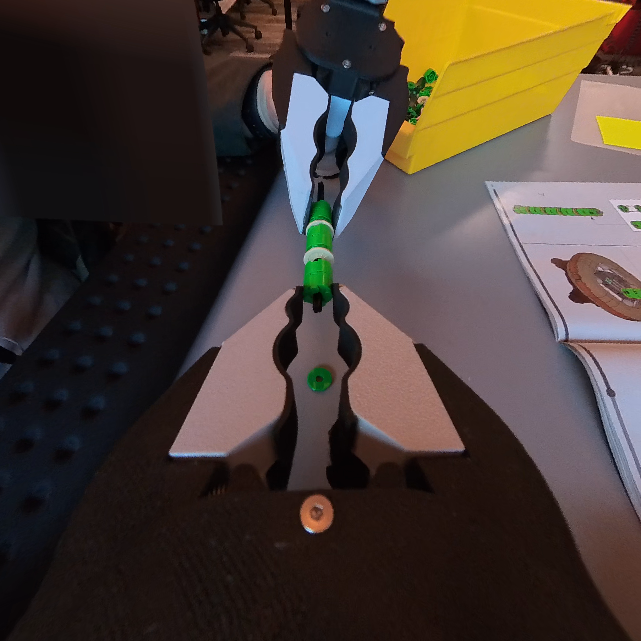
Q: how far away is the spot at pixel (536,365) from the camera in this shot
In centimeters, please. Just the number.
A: 19.3
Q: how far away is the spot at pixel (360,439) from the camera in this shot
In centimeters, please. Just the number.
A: 7.1
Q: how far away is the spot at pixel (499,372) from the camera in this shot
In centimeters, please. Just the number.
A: 19.1
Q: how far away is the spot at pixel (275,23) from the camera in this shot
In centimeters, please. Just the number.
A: 304.5
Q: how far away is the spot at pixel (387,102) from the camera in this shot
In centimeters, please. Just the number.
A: 19.1
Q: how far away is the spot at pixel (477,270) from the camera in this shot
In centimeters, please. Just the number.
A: 23.9
